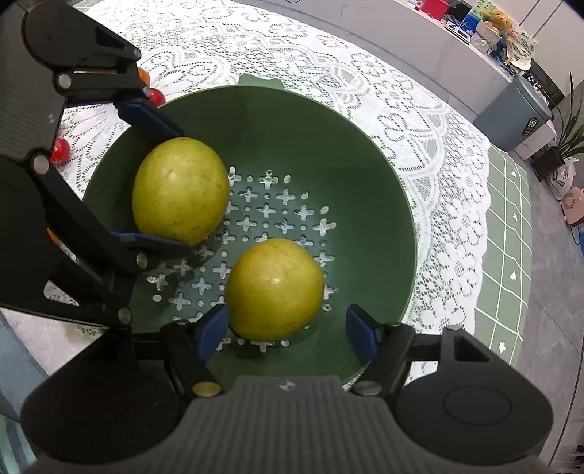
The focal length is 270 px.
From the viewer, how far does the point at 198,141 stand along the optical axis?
15.2 cm

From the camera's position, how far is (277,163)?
22.0cm

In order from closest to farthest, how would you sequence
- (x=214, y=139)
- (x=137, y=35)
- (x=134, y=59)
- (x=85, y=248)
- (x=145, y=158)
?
(x=85, y=248)
(x=134, y=59)
(x=145, y=158)
(x=214, y=139)
(x=137, y=35)

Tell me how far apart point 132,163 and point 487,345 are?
14.53 inches

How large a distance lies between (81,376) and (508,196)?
1.592 feet

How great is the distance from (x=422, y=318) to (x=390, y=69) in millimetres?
372

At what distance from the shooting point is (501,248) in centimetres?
27.5

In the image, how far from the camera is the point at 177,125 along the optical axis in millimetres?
151

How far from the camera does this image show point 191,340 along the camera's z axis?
3.70 inches

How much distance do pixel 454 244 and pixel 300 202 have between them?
0.18 meters

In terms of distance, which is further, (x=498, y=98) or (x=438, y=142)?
(x=498, y=98)

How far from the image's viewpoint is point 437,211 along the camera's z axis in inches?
10.50

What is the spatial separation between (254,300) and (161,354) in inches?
2.80

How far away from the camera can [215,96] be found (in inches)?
6.46

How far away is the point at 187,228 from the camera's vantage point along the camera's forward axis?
0.14 metres

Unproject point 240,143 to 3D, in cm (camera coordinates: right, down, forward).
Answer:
(-3.7, -8.0, 20.2)

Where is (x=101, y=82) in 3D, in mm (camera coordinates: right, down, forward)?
(-85, -74, 86)

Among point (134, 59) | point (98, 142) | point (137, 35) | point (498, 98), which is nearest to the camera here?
point (134, 59)

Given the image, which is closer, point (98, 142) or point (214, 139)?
point (214, 139)

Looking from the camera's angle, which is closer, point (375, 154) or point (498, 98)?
point (375, 154)

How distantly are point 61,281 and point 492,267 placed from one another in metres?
0.38

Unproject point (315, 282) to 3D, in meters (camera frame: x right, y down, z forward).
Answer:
(0.016, 0.021, 0.157)

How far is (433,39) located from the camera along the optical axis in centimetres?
89.6
